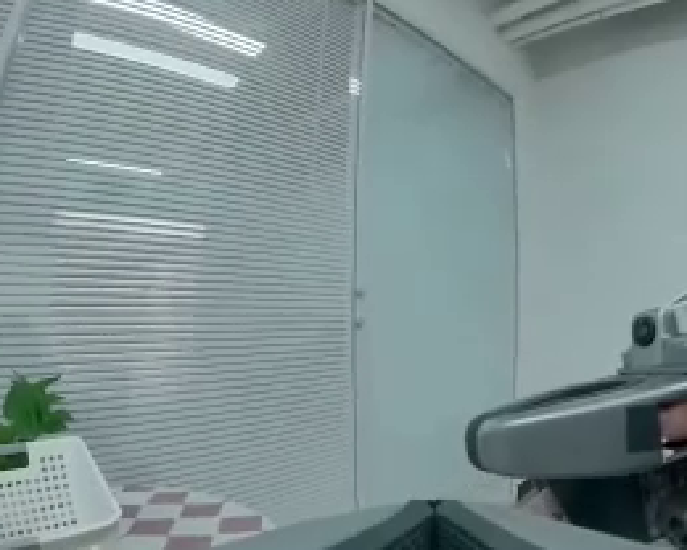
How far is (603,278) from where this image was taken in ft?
5.588

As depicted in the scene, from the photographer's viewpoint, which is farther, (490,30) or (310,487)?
(490,30)

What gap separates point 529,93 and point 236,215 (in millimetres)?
1959

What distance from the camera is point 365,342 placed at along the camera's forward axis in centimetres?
136.2

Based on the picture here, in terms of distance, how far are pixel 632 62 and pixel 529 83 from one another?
0.631 metres

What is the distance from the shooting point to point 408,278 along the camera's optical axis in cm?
149.7

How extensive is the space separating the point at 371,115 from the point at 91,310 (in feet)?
3.564

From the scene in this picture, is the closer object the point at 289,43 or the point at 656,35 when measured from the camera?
the point at 289,43

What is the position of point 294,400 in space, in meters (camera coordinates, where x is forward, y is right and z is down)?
(1.191, -0.155, 0.374)

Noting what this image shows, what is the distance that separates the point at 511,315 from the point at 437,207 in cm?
73.1

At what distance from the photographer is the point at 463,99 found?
1.784 meters

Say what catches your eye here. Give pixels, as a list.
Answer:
- basket (6, 524)

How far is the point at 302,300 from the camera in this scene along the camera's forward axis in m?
1.237

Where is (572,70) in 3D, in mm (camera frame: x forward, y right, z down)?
(1969, 1267, -1250)

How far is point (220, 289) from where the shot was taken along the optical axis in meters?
1.099

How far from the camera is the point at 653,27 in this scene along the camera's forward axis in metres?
1.612

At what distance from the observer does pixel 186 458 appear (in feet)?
3.259

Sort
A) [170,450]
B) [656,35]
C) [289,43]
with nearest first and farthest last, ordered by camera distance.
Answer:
[170,450]
[289,43]
[656,35]
